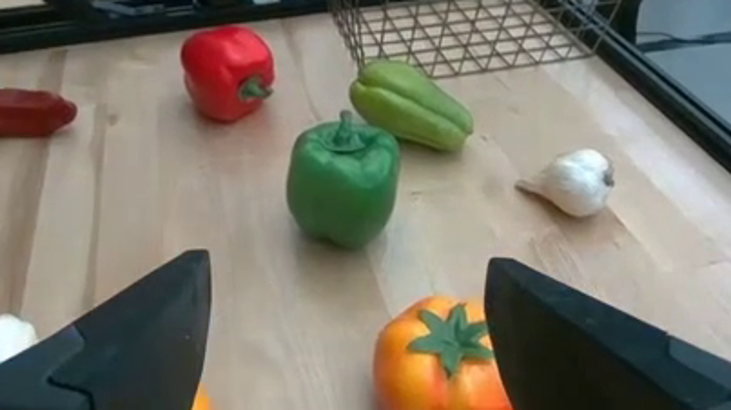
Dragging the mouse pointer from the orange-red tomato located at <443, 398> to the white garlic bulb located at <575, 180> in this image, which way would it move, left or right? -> Right.
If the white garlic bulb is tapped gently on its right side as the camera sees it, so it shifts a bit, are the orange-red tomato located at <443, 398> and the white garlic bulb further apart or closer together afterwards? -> Closer together.
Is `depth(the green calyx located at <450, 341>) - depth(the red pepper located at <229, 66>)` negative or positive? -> Negative.
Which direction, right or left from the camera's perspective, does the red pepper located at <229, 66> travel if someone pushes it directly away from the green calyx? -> Left.
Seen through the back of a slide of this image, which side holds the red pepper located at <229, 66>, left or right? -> Right.
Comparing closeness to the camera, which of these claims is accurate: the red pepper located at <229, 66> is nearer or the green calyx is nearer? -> The green calyx is nearer.
